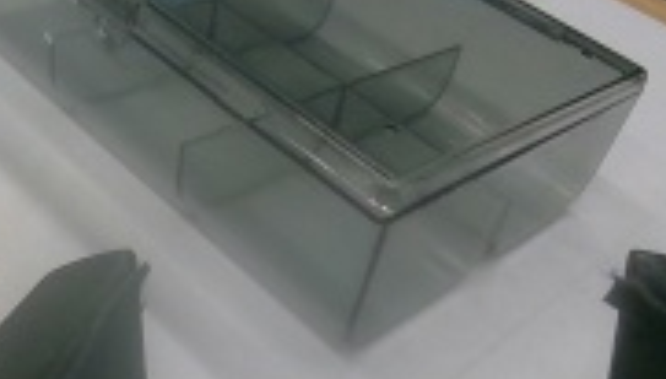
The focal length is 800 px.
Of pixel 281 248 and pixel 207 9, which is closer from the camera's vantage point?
pixel 281 248

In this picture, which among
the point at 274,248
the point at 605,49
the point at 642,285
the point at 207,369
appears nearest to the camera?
the point at 642,285

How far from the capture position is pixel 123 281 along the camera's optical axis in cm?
8.9

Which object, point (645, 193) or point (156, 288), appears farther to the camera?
point (645, 193)

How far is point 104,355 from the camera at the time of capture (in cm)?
8.0

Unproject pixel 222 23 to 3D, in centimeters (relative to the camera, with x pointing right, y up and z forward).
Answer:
(-3.9, 5.8, 29.1)

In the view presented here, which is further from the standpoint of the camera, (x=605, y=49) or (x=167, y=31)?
(x=605, y=49)

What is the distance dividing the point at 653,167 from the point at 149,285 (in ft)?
0.64

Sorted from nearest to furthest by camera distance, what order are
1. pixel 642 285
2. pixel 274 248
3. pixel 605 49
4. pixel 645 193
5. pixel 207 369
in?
pixel 642 285
pixel 207 369
pixel 274 248
pixel 605 49
pixel 645 193

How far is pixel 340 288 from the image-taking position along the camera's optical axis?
18.9cm

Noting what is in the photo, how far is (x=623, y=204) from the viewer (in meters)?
0.27

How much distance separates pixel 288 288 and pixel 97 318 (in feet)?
0.41

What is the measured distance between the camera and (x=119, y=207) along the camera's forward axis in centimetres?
21.5

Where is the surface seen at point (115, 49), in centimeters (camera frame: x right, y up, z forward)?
(-5.7, 3.6, 21.4)

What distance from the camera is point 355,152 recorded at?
17.6 cm

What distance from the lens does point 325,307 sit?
19.6 cm

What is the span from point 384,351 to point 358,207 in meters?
0.04

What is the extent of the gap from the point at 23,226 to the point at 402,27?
0.14m

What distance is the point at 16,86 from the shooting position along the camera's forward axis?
250 mm

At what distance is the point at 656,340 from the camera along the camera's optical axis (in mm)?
88

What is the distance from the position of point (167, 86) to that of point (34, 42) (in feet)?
0.21

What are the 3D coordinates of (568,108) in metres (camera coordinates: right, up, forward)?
(0.063, 0.021, 0.222)
